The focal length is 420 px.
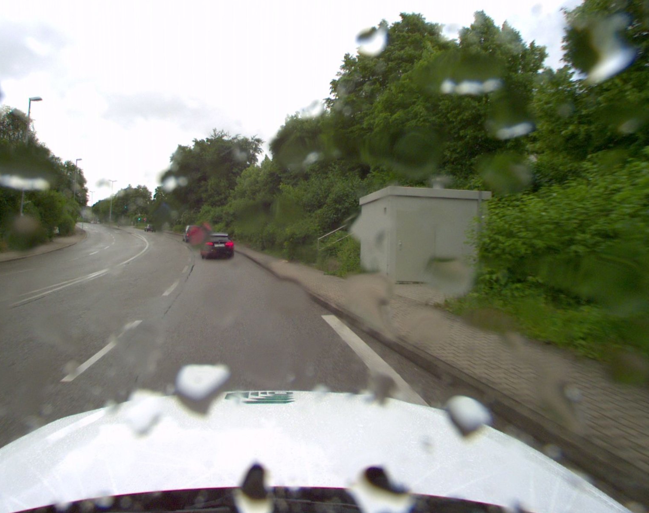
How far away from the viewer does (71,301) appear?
888 cm

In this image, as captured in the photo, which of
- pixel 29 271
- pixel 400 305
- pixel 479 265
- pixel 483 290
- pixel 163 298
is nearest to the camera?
pixel 483 290

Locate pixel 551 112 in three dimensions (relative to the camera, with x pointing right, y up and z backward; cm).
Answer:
(530, 345, -1096)

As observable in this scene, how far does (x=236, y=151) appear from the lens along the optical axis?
68.0 meters

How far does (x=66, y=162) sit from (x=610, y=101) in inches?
2512

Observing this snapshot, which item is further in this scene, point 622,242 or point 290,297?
point 290,297

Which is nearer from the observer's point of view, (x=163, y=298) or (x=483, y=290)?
(x=483, y=290)

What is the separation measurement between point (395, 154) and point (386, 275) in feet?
33.7

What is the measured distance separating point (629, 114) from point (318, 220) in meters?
13.9

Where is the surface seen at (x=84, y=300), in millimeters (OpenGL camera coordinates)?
(-5678, -1046, -9096)

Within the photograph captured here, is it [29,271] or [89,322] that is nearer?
[89,322]

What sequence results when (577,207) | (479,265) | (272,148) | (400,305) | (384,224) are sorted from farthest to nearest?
1. (272,148)
2. (384,224)
3. (400,305)
4. (479,265)
5. (577,207)

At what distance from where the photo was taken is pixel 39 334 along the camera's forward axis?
5.90m

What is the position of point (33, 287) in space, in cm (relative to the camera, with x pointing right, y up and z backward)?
(-873, -93, -1125)

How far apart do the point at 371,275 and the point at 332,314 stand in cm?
506

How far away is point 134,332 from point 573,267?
21.5ft

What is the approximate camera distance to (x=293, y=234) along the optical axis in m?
20.7

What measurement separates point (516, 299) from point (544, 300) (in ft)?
1.21

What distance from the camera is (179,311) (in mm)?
7951

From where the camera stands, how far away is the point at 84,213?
49.4 m

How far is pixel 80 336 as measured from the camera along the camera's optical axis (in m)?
5.91

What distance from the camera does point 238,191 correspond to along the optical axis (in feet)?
190

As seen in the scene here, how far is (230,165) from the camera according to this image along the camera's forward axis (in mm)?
66505
